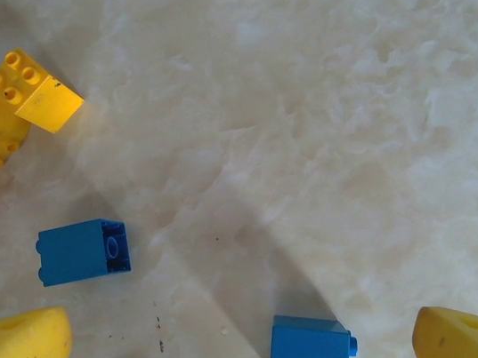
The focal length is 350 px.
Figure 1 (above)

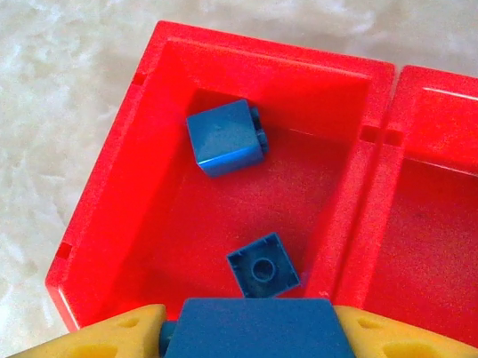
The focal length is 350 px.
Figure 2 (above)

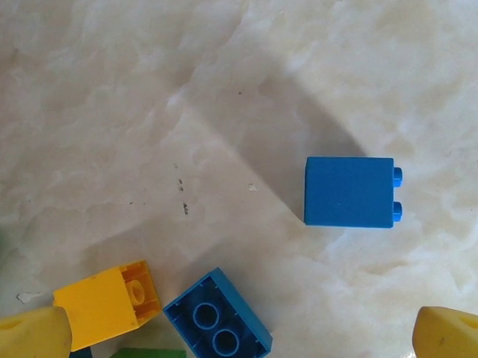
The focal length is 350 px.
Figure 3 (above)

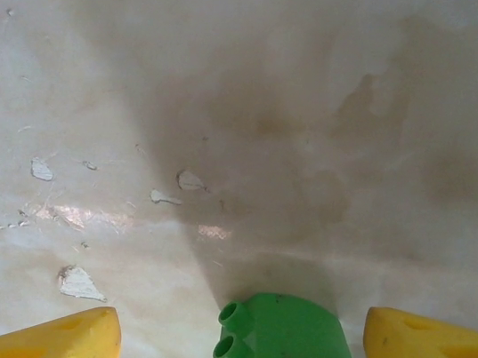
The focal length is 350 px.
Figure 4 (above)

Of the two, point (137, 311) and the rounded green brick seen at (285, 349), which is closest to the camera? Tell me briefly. Looks like the rounded green brick seen at (285, 349).
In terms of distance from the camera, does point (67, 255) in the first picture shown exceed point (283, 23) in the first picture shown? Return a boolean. False
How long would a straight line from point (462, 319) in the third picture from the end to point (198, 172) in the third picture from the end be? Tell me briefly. Around 0.178 m.
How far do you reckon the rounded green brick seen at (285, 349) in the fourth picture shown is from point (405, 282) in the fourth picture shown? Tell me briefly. roughly 0.050 m
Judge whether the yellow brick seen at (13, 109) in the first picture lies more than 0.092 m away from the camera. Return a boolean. True
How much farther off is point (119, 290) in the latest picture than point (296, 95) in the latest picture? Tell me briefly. 0.022 m.
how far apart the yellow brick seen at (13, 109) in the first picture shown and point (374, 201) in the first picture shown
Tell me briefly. ~0.223 m
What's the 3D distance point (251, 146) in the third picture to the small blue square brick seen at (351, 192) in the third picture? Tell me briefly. About 0.065 m, straight-line.
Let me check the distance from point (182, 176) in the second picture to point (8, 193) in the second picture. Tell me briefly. I get 0.143 m.
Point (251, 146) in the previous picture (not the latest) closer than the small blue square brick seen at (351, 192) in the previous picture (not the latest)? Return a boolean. False
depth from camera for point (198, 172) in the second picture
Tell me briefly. It's 0.238 m away.
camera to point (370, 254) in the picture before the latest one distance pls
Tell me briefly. About 0.182 m from the camera.
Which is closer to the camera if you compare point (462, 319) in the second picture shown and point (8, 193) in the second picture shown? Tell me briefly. Point (462, 319) in the second picture shown.
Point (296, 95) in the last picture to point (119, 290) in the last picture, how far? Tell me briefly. It's about 0.090 m.
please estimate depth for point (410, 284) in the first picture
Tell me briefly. 0.199 m from the camera.
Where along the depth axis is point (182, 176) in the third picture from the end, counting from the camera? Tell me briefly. 0.237 m from the camera.
